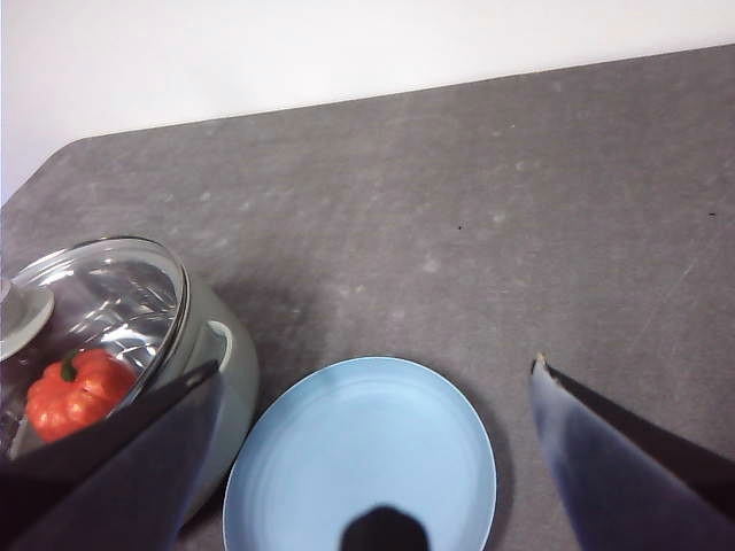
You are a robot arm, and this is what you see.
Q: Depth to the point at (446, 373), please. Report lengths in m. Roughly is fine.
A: 0.43 metres
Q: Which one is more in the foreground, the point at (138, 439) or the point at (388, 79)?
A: the point at (138, 439)
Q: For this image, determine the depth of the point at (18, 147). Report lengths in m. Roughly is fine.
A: 1.03 metres
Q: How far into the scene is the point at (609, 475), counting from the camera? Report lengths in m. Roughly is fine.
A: 0.10 metres
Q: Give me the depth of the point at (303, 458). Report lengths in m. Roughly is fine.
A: 0.42 metres
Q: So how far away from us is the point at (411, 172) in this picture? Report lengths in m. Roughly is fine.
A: 0.62 metres
